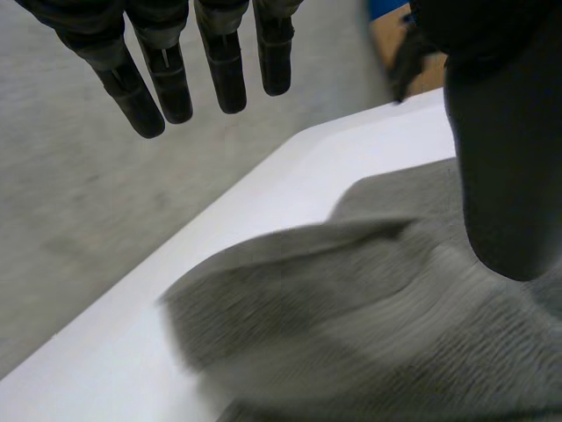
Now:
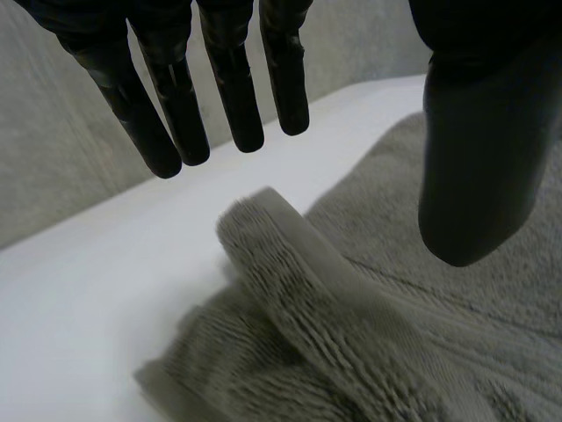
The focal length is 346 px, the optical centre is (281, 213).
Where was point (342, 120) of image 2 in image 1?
[296, 180]
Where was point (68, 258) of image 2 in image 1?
[40, 407]
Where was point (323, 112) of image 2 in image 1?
[274, 168]
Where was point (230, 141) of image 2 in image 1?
[193, 219]
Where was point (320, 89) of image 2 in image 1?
[271, 144]
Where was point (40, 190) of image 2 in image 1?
[2, 328]
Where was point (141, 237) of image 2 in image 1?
[116, 366]
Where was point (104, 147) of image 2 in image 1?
[64, 263]
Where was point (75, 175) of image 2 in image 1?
[39, 300]
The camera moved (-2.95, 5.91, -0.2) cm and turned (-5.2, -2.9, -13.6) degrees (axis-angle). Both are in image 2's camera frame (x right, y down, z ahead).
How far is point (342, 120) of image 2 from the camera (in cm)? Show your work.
Same point in image 1: (296, 180)
Lens distortion: small
Corrected for the turn = (296, 180) rotated by (5.2, 2.9, 13.6) degrees = (325, 155)
Parallax in y = 155 - 120 = 35 px
Pixels from centre = 155 - 213 = -58 px
Depth = (focal length * move down - pixels from centre * move ahead) / parallax = (346 * 5.91 - (-58) * (-0.2)) / 35 = (2044.86 - 11.6) / 35 = 2033.26 / 35 = 58.1 cm
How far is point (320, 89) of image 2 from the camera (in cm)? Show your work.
Same point in image 1: (271, 144)
Lens distortion: small
Corrected for the turn = (271, 144) rotated by (5.2, 2.9, 13.6) degrees = (309, 113)
Parallax in y = 113 - 89 = 24 px
Pixels from centre = 113 - 213 = -100 px
Depth = (focal length * move down - pixels from centre * move ahead) / parallax = (346 * 5.91 - (-100) * (-0.2)) / 24 = (2044.86 - 20) / 24 = 2024.86 / 24 = 84.4 cm
